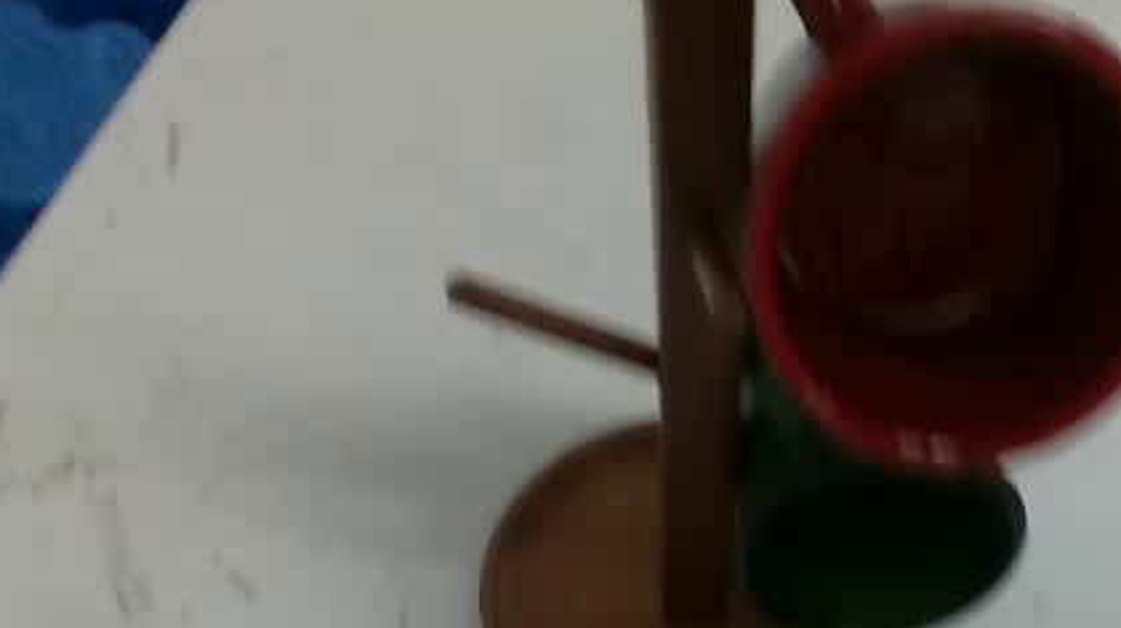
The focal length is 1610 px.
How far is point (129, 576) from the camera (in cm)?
55.5
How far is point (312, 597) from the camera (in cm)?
55.6
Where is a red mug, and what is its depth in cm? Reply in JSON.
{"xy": [973, 214], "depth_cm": 40.2}
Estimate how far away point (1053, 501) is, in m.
0.609
